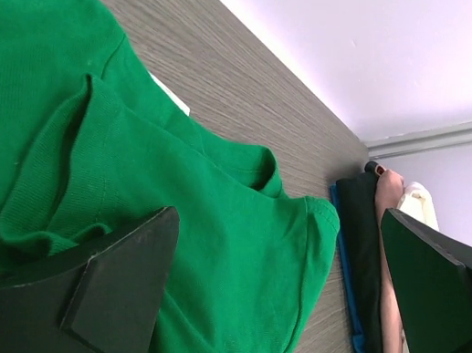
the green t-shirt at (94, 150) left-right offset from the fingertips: Left: 60 millimetres.
